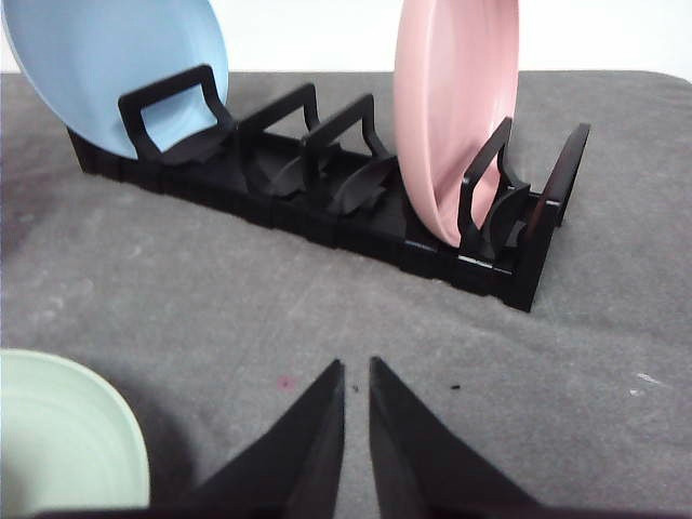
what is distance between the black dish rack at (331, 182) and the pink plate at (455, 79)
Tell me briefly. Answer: 124 mm or so.
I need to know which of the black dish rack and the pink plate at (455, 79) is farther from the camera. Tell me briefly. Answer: The black dish rack, by depth.
